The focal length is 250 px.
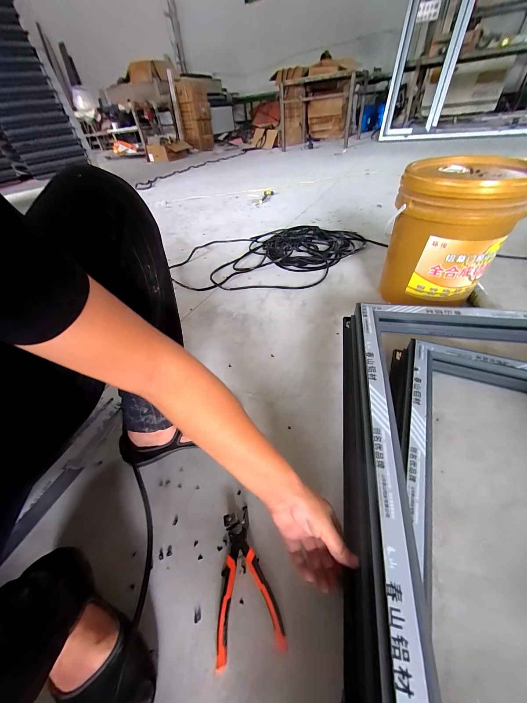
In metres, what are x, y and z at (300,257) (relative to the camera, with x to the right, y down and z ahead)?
(0.166, -0.421, 1.102)

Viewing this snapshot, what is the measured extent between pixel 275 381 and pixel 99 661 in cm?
52.3

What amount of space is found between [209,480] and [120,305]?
1.299 ft

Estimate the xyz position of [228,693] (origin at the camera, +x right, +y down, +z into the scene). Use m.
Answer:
(-0.044, 0.434, 0.313)

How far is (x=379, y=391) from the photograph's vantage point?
0.427 metres

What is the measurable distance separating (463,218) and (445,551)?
2.236 feet

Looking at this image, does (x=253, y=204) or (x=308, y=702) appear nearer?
(x=308, y=702)

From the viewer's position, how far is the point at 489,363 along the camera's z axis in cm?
54.6

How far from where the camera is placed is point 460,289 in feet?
2.328

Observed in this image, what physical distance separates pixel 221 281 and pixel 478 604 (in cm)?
107.9

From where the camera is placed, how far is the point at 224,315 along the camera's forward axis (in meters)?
0.870

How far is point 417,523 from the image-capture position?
35.5cm

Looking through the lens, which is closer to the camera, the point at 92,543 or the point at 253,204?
the point at 92,543

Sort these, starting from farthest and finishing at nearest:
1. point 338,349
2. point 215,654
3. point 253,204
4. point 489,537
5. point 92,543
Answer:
point 253,204 > point 338,349 > point 92,543 > point 489,537 > point 215,654

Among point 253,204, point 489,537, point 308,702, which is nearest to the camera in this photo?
point 308,702

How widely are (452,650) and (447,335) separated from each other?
0.557 meters

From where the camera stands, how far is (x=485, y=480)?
0.458 metres

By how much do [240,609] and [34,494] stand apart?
15.47 inches

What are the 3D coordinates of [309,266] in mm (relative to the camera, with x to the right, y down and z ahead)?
(201, -366, 1067)

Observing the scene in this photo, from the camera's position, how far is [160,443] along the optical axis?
480 millimetres

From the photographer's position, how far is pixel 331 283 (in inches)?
37.98

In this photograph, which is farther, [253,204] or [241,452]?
[253,204]

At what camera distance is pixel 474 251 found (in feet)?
2.046
